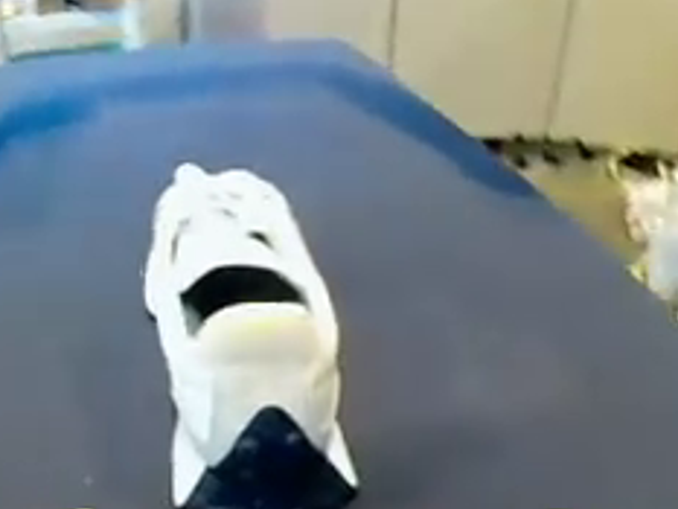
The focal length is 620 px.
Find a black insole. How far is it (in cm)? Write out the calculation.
Location: (222, 289)
Endpoints: (184, 299), (287, 281)
Size in the image = sqrt((287 - 184)^2 + (299 - 281)^2) = 105 px
True size: about 4.9 cm
Depth = focal length * true size / size in the image = 620 * 4.9 / 105 = 28.9 cm
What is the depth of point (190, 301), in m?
0.28
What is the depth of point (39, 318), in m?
0.41
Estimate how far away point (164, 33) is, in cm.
202.6
